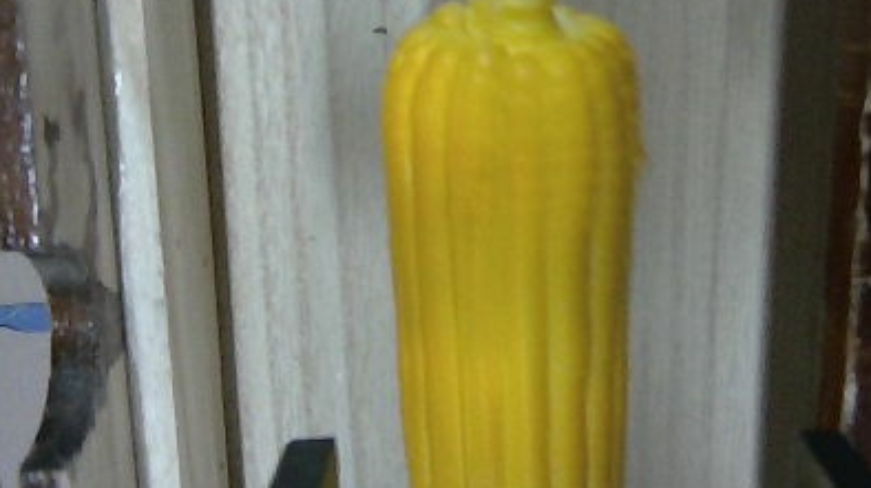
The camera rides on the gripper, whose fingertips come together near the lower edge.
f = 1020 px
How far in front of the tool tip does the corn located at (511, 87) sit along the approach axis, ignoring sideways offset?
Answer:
approx. 1.6 in
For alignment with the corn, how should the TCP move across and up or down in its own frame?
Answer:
left by 0.3 in and up by 2.3 in
